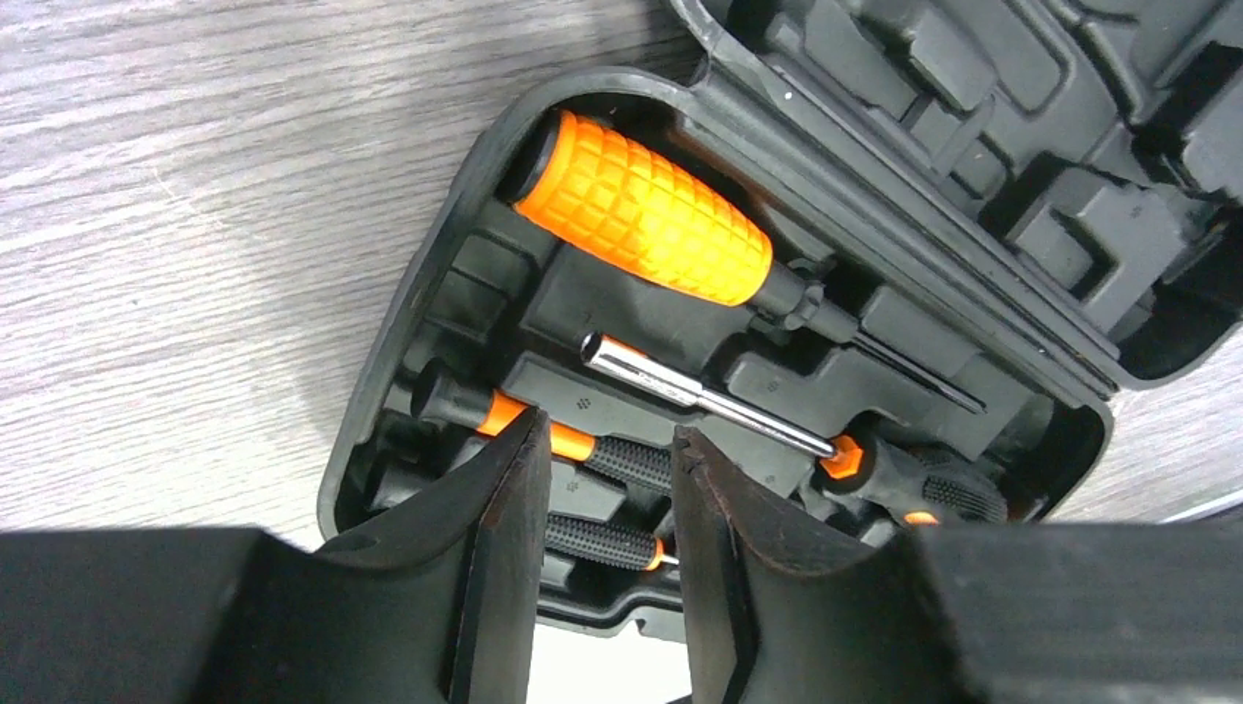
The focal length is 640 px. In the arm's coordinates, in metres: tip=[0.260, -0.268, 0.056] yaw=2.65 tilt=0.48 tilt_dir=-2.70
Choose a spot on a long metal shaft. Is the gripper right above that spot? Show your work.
Long metal shaft: at (610, 358)
Going straight down, the gripper lands at: (589, 396)
Gap right in the picture: about 0.004 m
Gap up in the picture: about 0.011 m
Picture right, in the arm's axes = (cos(yaw), sin(yaw)) = (cos(2.65), sin(2.65)) = (-0.882, 0.472)
Picture up, in the arm's axes = (-sin(yaw), cos(yaw)) = (-0.472, -0.882)
Move = gap right * picture right + gap up * picture up = 0.004 * (-0.882, 0.472) + 0.011 * (-0.472, -0.882) = (-0.009, -0.008) m
Goal = tip + move = (0.260, -0.268) + (-0.009, -0.008) = (0.251, -0.276) m
Distance to move = sqrt((-0.009)^2 + (-0.008)^2) = 0.012 m
Lined up (within 0.02 m)? 0.012 < 0.02, so yes
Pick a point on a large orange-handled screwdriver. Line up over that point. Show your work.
Large orange-handled screwdriver: at (592, 187)
Going straight down, the gripper lands at: (589, 396)
Gap right in the picture: about -0.002 m
Gap up in the picture: about 0.056 m
Picture right, in the arm's axes = (cos(yaw), sin(yaw)) = (cos(2.65), sin(2.65)) = (-0.882, 0.472)
Picture up, in the arm's axes = (-sin(yaw), cos(yaw)) = (-0.472, -0.882)
Move = gap right * picture right + gap up * picture up = -0.002 * (-0.882, 0.472) + 0.056 * (-0.472, -0.882) = (-0.025, -0.050) m
Goal = tip + move = (0.260, -0.268) + (-0.025, -0.050) = (0.235, -0.318) m
Distance to move = sqrt((-0.025)^2 + (-0.050)^2) = 0.056 m
Lined up already (within 0.02 m)? 0.056 >= 0.02, so no
